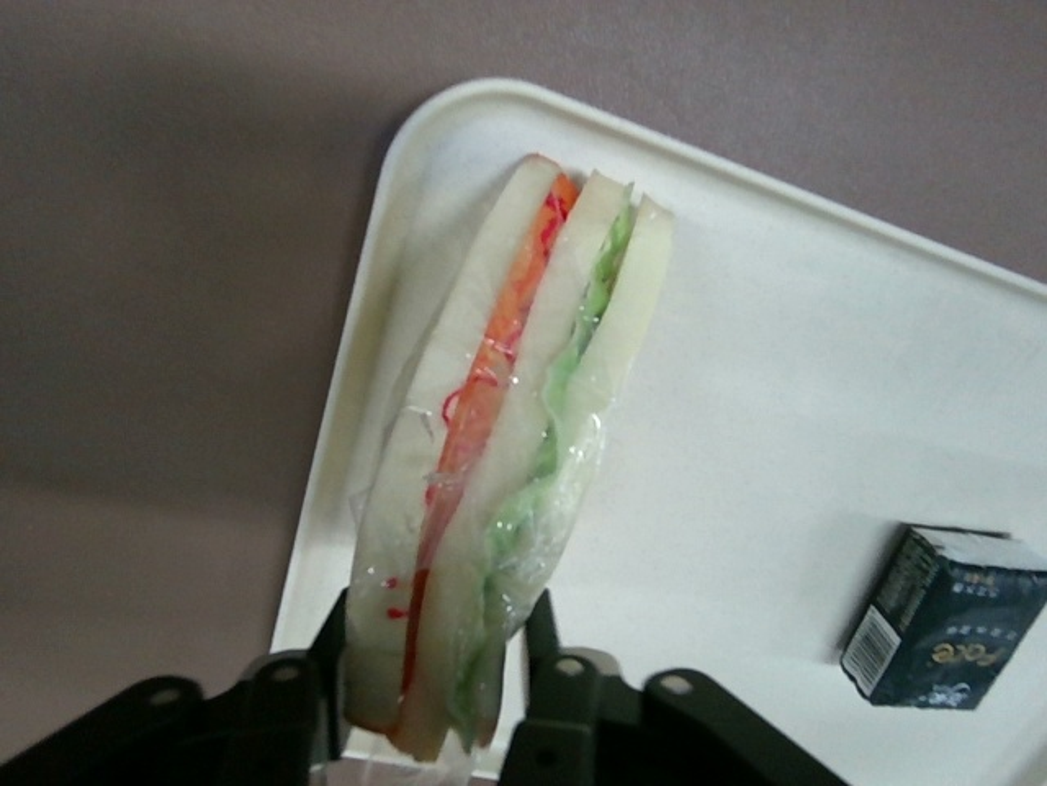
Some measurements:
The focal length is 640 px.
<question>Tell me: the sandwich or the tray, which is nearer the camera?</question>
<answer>The sandwich.</answer>
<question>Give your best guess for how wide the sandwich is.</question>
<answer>4.2 centimeters.</answer>
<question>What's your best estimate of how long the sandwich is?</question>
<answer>13.5 centimeters.</answer>
